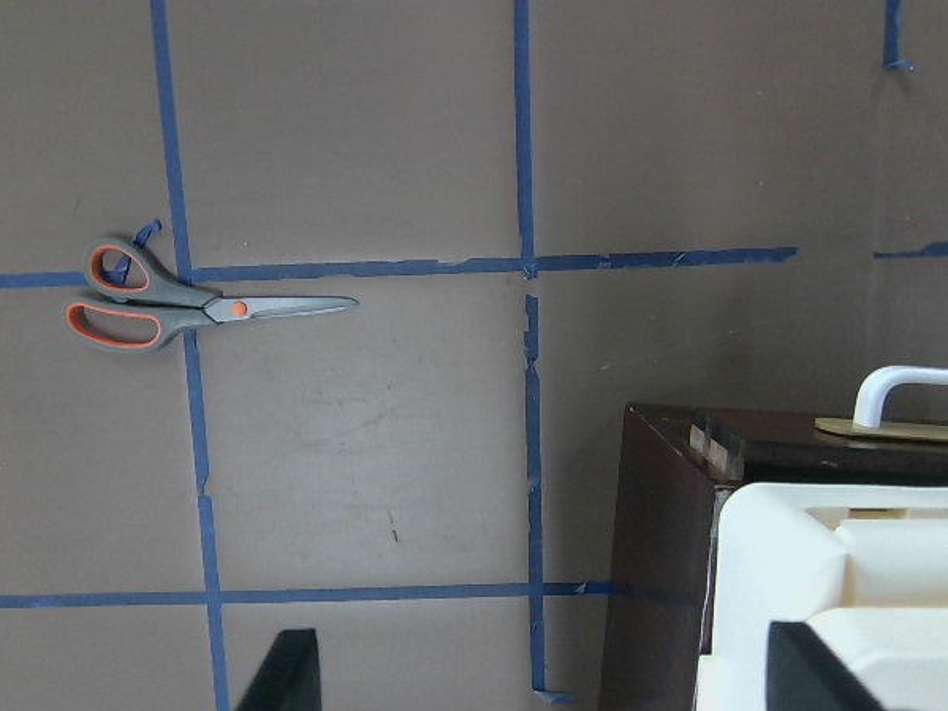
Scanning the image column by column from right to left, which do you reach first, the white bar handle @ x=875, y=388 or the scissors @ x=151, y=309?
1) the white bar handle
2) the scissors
1)
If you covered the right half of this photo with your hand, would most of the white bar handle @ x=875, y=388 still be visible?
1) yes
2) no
2)
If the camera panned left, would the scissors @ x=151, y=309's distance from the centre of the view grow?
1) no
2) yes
1)
